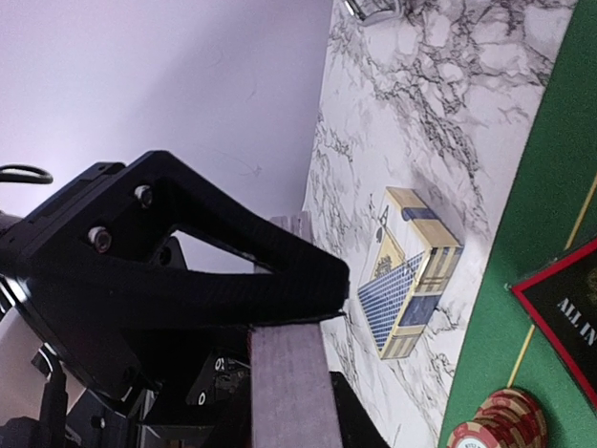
**Question:** Could you estimate how far pixel (193,208) is from the camera?
Options: 4 in | 10 in | 6 in | 2 in
**Answer:** 4 in

**Question:** Compute the depth of pixel (384,161) in camera coordinates.
Options: 10 in | 6 in
**Answer:** 10 in

**Question:** Is pixel (17,196) nearer to the point the photo was taken from than pixel (362,59)?
Options: No | Yes
**Answer:** No

